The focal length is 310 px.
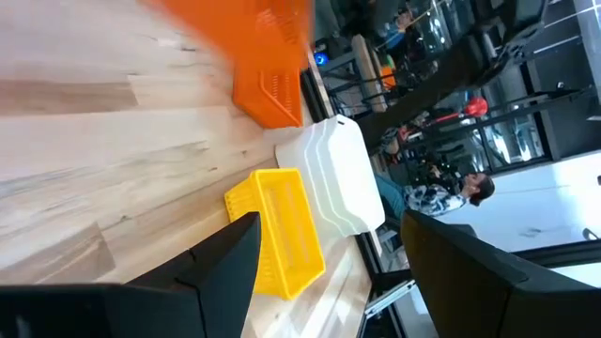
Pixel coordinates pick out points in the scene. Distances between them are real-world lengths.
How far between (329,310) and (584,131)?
4.427 meters

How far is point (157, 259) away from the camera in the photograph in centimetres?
27.9

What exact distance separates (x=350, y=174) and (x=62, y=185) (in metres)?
0.378

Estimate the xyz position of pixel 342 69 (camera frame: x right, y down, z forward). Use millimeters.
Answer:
(282, -745, 2215)

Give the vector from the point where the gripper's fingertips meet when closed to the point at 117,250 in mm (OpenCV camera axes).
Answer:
(-164, 46, 140)

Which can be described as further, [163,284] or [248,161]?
[248,161]

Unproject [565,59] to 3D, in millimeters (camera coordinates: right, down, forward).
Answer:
(2980, -1278, 3420)

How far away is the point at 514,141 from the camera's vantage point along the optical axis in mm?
3909

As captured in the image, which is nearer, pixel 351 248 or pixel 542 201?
pixel 351 248

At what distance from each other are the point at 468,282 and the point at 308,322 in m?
0.455

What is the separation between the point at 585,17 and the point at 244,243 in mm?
4740

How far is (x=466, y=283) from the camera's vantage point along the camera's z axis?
70 mm

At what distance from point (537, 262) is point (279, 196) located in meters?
0.585

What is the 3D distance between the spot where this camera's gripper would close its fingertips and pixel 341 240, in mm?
590

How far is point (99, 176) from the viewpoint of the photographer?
25.2 centimetres

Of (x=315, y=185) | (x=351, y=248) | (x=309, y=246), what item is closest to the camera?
(x=309, y=246)

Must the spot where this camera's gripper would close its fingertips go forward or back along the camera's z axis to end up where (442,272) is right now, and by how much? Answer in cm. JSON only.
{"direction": "back", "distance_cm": 3.0}

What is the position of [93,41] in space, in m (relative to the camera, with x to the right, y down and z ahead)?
(-0.196, -0.122, 0.281)

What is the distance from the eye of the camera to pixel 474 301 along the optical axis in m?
0.067

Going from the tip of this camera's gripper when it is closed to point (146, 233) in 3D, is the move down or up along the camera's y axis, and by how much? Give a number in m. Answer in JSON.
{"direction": "down", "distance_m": 0.037}

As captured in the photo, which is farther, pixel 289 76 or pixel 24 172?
pixel 289 76

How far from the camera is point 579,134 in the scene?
3.522 meters

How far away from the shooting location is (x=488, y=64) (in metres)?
0.468

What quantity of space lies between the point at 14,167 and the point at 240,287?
0.718 feet

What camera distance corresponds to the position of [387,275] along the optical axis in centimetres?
77.9

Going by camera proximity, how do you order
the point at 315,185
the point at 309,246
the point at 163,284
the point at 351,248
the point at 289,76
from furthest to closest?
the point at 351,248
the point at 289,76
the point at 315,185
the point at 309,246
the point at 163,284

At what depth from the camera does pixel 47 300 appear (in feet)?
0.116
